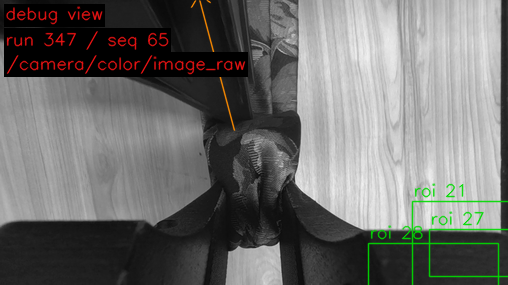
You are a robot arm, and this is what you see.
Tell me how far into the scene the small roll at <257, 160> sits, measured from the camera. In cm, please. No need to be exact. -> 11
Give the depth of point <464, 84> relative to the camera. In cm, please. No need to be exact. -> 17
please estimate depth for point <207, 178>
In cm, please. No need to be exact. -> 16
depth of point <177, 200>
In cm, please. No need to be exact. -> 16
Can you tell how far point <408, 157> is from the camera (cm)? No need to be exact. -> 17
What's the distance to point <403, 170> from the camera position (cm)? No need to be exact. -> 17
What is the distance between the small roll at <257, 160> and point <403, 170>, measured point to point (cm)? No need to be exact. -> 12
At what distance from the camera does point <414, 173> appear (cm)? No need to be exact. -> 17
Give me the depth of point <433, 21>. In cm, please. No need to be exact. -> 16
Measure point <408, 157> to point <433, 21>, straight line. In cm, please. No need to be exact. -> 9
